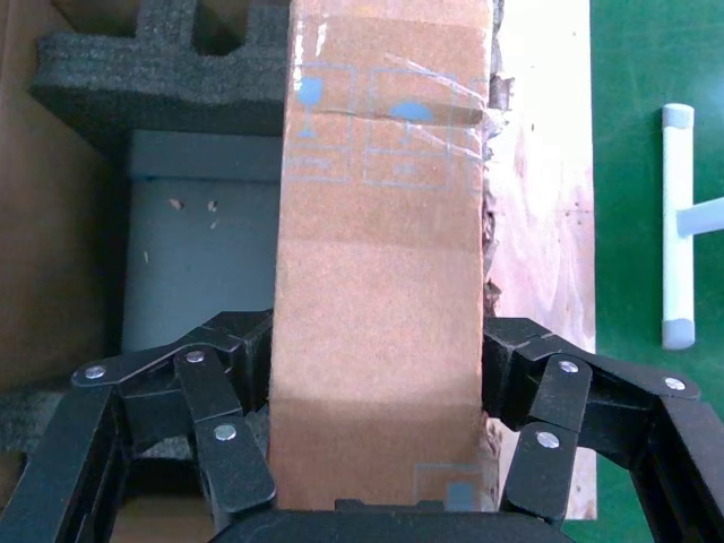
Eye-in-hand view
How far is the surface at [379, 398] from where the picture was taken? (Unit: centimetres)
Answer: 11.6 cm
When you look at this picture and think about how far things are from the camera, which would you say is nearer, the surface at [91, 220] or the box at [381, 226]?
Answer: the box at [381, 226]
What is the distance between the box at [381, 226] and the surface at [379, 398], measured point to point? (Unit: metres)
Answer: 0.041 m
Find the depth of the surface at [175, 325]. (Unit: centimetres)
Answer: 43.1 cm
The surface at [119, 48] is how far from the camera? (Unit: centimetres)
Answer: 33.7 cm
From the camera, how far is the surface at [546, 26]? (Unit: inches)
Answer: 18.2 in
